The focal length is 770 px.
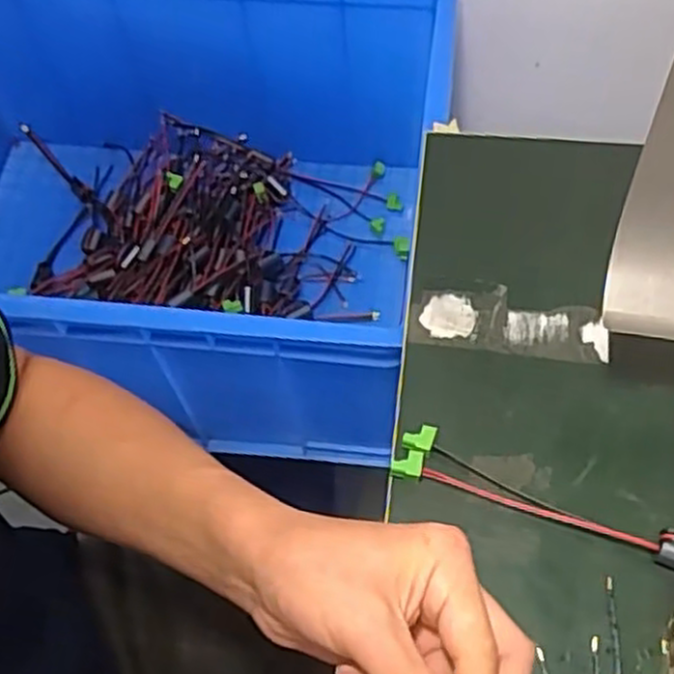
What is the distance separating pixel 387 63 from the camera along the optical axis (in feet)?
2.695

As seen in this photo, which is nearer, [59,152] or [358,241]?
[358,241]

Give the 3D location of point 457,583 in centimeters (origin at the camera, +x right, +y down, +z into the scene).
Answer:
(5.1, 10.4, 31.1)

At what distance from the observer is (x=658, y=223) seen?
15.42 inches

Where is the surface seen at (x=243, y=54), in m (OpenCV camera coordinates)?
(-0.091, -0.279, 0.847)

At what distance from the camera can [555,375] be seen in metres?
0.475

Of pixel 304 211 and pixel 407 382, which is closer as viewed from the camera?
pixel 407 382

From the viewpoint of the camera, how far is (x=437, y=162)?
23.70 inches

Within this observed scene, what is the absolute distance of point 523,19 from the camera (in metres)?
0.838

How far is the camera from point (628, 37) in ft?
2.645

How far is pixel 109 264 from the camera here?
84.6 centimetres

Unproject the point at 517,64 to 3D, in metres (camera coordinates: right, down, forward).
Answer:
(0.199, -0.291, 0.885)

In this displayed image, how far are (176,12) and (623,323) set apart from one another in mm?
591

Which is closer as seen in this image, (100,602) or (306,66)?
(100,602)

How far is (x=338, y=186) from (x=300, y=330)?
40.5 centimetres

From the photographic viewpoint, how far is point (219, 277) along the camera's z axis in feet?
2.724

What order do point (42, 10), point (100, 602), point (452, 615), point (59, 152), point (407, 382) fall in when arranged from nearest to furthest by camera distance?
point (452, 615), point (407, 382), point (100, 602), point (42, 10), point (59, 152)

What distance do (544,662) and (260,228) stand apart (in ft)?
1.969

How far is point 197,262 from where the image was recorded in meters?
0.830

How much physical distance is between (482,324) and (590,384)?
0.080 metres

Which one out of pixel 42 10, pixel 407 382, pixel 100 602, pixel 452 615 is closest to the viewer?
pixel 452 615

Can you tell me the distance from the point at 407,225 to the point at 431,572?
61.9cm

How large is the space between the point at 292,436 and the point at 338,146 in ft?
1.373
